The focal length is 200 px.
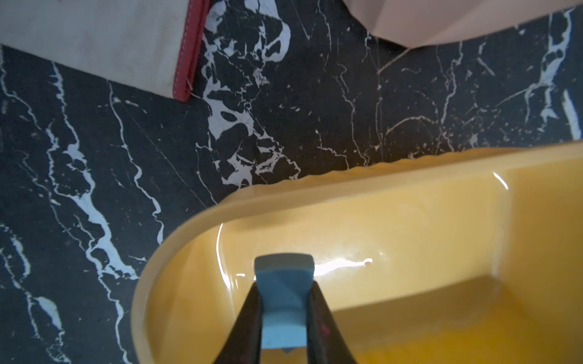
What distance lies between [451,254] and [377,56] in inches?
5.74

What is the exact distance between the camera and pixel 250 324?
0.066 m

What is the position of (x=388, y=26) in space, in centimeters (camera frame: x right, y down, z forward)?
(5.0, -6.8, 9.7)

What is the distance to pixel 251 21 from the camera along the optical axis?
0.113 meters

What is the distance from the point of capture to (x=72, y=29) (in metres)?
0.100

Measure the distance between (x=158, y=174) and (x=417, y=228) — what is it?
17.8 centimetres

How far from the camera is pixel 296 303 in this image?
0.087 m

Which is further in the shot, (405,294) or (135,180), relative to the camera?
(405,294)

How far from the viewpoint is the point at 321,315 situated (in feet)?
0.231

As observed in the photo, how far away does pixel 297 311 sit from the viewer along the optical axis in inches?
3.46

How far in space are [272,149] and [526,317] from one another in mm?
208

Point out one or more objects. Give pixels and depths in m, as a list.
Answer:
- eraser (284, 299): 0.087 m

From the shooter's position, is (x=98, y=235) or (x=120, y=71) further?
(x=98, y=235)

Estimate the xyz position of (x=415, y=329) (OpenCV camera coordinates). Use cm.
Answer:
(10.6, 11.5, 16.5)

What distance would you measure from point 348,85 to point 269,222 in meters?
0.095

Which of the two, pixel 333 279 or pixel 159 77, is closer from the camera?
pixel 159 77

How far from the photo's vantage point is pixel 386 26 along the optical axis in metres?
0.098

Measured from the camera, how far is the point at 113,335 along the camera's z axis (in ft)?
0.481
